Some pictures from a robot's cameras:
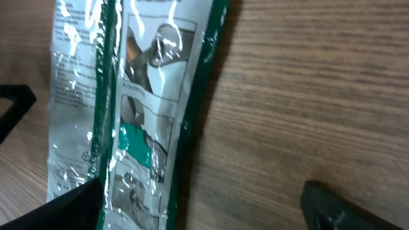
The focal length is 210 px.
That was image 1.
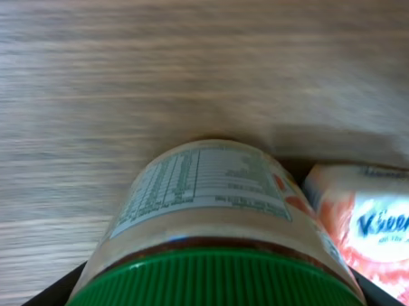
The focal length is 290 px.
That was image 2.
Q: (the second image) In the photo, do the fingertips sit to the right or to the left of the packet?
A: left
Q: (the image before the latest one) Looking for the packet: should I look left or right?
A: left
